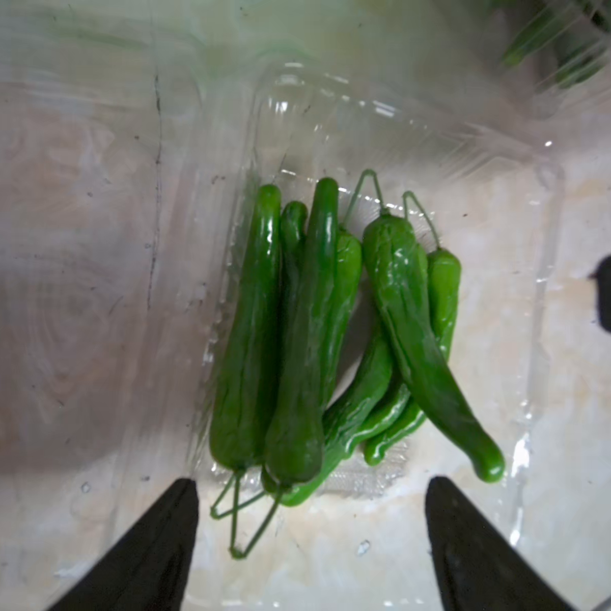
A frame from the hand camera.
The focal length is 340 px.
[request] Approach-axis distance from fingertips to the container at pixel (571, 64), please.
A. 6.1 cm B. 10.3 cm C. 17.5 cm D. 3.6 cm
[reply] C
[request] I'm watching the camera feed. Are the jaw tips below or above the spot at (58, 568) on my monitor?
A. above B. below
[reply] A
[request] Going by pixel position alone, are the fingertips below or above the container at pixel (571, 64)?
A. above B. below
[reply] B
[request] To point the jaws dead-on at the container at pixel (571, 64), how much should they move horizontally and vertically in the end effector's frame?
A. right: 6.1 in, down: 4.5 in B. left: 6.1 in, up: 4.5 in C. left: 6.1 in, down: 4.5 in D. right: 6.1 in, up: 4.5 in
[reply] D
